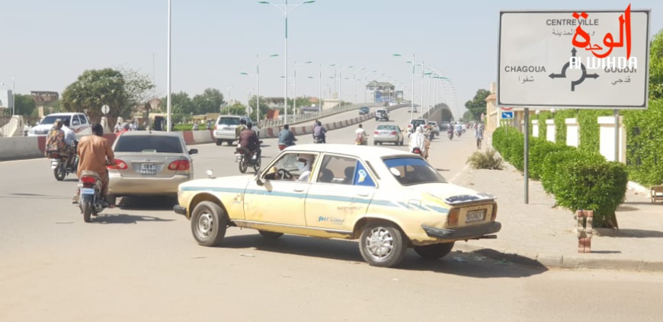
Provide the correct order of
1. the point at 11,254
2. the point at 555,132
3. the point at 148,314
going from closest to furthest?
1. the point at 148,314
2. the point at 11,254
3. the point at 555,132

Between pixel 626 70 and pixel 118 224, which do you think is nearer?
pixel 118 224

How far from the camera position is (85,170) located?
43.4 ft

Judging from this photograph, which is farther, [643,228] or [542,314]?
[643,228]

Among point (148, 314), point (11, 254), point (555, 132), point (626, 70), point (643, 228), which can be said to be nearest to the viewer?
point (148, 314)

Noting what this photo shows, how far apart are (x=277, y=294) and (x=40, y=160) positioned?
2659 centimetres

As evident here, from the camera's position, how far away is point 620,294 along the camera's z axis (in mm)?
8547

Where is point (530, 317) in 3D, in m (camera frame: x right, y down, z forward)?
(1.79, 1.41, 7.32)

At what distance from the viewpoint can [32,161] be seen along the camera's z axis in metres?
31.6

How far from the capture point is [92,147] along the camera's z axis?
43.6ft

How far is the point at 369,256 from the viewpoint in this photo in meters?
9.75

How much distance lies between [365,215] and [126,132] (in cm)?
831

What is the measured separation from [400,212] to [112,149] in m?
7.47

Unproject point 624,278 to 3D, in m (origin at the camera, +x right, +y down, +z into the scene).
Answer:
(3.42, 1.38, 9.49)

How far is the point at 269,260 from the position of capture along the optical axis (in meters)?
10.1

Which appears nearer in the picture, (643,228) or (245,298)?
(245,298)

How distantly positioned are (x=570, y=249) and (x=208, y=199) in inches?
194

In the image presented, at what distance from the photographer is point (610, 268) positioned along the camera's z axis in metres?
10.1

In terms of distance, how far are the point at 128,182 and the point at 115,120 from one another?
197 ft

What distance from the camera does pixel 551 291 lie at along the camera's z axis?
8.62 meters

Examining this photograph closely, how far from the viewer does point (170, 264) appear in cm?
968

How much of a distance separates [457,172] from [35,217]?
17607 mm

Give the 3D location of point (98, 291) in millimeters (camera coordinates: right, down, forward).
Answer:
(-2306, 1291, 8055)
